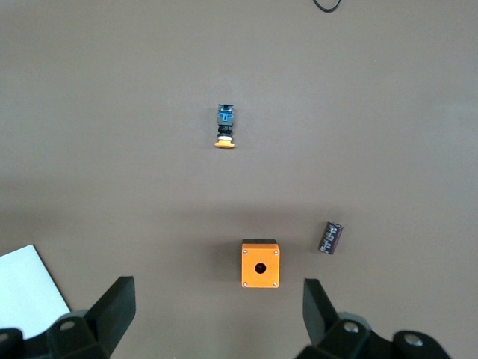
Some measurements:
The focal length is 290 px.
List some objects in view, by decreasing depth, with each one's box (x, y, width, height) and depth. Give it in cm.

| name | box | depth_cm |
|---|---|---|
| black cylindrical capacitor | [318, 222, 26, 32] | 58.7 |
| orange box | [241, 239, 39, 49] | 55.6 |

